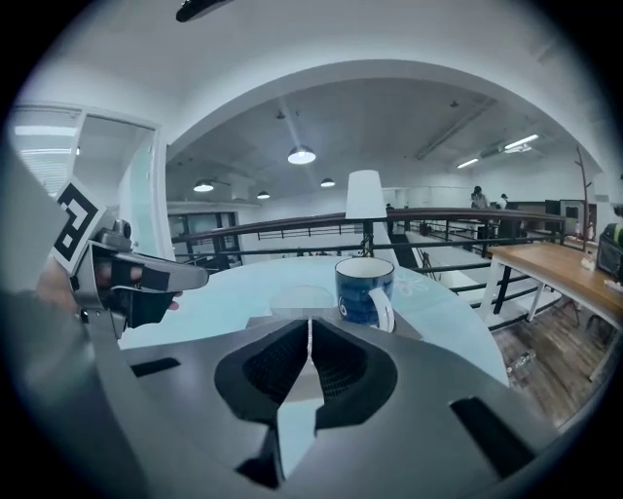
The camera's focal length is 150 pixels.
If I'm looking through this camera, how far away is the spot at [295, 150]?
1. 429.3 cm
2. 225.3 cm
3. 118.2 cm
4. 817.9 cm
2
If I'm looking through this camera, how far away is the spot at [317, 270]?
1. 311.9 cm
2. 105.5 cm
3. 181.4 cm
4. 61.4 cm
4
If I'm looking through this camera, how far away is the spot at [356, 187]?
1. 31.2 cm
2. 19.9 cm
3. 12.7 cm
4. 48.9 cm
4
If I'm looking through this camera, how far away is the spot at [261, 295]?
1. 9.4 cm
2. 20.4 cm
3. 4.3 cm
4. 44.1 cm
4
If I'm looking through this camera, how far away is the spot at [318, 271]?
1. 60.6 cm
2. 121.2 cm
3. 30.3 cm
1
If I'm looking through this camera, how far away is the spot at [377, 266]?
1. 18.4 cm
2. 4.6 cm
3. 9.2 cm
1
